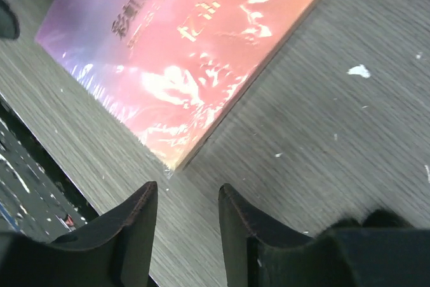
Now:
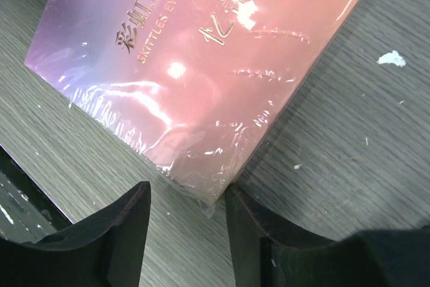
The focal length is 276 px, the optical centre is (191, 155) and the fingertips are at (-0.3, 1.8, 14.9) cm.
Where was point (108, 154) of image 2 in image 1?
[119, 136]
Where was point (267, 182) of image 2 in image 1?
[252, 167]
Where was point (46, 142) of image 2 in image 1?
[65, 122]
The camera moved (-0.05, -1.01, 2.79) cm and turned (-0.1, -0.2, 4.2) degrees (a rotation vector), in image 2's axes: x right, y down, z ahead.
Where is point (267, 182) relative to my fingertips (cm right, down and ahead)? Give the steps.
Same point in image 1: (252, 167)
Lens distortion: small
With the camera's turn undone = (252, 167) rotated by (0.1, 0.2, -4.2) degrees = (254, 162)
Disparity in y = 162 - 182 = -20 px
Pixels from centre = 162 - 155 = 7 px
Depth = (focal length × move down - pixels from centre × move ahead) / disparity = (276 × (-1.01) - 7 × 2.79) / (-20) = (-278.76 - 19.53) / (-20) = -298.29 / (-20) = 14.9 cm
Right of the camera = (x - centre x) × depth / focal length = (267 - 191) × 14.9 / 276 = 4.1 cm
Down from the camera = (y - centre y) × depth / focal length = (182 - 155) × 14.9 / 276 = 1.5 cm
From the fingertips = (right, down, depth) - fingertips = (4.1, 1.5, 14.9) - (-0.3, 1.8, 14.9) = (4.4, -0.3, 0.0) cm
Between the fingers? maybe
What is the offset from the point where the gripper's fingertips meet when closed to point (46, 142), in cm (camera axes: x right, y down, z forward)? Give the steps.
Same point in image 1: (65, 122)
Lens distortion: small
With the camera's turn undone = (65, 122) rotated by (0.1, 0.2, -4.2) degrees = (64, 131)
Disparity in x = 64 - 46 = 18 px
Pixels from centre = 64 - 191 = -127 px
Depth = (focal length × move right - pixels from centre × move ahead) / disparity = (276 × (-0.05) - (-127) × 2.79) / 18 = (-13.8 - (-354.33)) / 18 = 340.53 / 18 = 18.9 cm
Right of the camera = (x - centre x) × depth / focal length = (46 - 191) × 18.9 / 276 = -9.9 cm
Down from the camera = (y - centre y) × depth / focal length = (142 - 155) × 18.9 / 276 = -0.9 cm
From the fingertips = (right, down, depth) - fingertips = (-9.9, -0.9, 18.9) - (-0.3, 1.8, 14.9) = (-9.6, -2.7, 4.0) cm
Between the fingers? no
